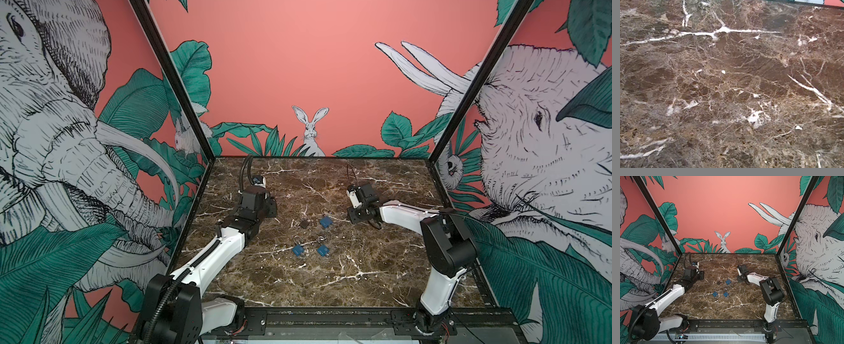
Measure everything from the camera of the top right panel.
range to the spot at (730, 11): 40.5 cm
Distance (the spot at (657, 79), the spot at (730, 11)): 18.5 cm
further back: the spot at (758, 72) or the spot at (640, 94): the spot at (758, 72)
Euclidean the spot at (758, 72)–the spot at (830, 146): 14.8 cm
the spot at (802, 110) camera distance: 31.1 cm
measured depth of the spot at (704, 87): 31.1 cm
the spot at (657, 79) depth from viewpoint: 30.7 cm
